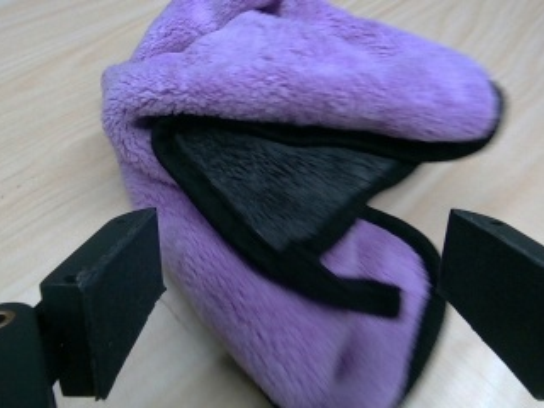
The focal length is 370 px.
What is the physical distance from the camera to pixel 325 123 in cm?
12.4

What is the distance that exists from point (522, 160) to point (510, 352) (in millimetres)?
158

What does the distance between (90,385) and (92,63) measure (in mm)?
211

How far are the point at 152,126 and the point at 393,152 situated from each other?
0.284 feet

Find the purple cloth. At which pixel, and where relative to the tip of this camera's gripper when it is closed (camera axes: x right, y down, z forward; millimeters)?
(291,102), offset (-2, -40, 5)

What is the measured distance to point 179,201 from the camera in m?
0.134

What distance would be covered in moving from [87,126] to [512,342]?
0.199m

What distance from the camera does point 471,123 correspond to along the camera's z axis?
0.123 metres

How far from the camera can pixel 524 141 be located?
0.675ft

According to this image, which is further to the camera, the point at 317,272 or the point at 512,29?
the point at 512,29

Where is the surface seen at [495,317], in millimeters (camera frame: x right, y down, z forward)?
(48, 24, 79)

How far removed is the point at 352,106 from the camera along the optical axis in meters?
0.119

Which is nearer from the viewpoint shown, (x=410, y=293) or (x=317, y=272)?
(x=317, y=272)

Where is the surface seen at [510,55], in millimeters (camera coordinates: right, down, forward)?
(166, -103, 256)

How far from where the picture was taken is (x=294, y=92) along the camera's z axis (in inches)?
4.63

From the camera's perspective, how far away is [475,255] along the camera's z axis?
8.4cm

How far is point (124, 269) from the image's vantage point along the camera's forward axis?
2.99 inches
